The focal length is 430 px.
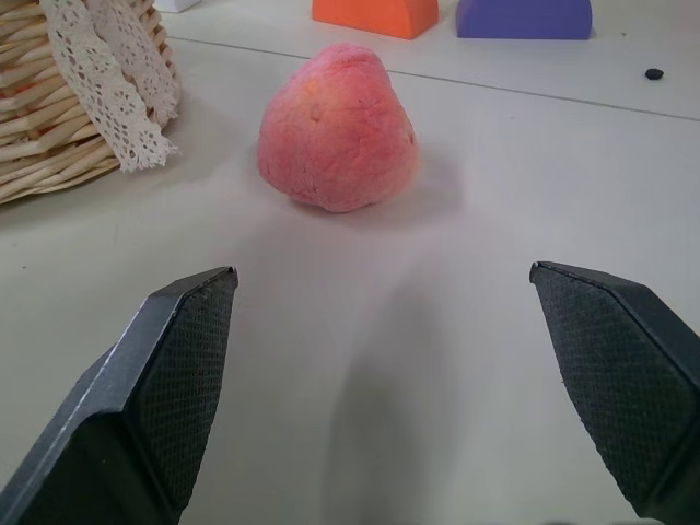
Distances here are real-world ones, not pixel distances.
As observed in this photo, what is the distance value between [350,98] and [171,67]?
155 millimetres

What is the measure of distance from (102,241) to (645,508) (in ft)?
0.694

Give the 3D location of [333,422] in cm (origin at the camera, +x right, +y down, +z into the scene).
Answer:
(-0.3, 4.7, 12.6)

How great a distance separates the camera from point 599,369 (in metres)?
0.076

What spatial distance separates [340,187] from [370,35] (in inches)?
9.42

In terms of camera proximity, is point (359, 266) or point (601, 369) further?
point (359, 266)

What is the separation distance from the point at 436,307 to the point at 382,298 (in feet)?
0.066

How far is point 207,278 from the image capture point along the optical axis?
3.39 inches

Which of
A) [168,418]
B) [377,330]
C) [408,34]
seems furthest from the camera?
[408,34]

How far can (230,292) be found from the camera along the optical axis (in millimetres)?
96

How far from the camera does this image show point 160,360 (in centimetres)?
6.4

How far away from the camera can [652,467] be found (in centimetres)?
6.3

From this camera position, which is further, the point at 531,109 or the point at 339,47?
the point at 531,109

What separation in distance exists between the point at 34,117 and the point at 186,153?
73mm

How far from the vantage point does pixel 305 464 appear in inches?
4.63

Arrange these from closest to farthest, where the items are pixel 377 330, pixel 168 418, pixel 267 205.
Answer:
pixel 168 418
pixel 377 330
pixel 267 205

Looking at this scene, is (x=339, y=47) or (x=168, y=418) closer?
(x=168, y=418)

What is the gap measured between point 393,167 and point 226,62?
22.1cm

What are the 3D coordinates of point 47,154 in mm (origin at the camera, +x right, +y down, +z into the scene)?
(-135, -49, 195)

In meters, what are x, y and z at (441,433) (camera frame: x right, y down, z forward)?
(0.028, 0.049, 0.123)

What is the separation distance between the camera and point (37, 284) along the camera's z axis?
0.179 meters

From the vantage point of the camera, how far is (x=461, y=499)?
0.111m

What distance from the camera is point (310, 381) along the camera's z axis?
0.135 metres
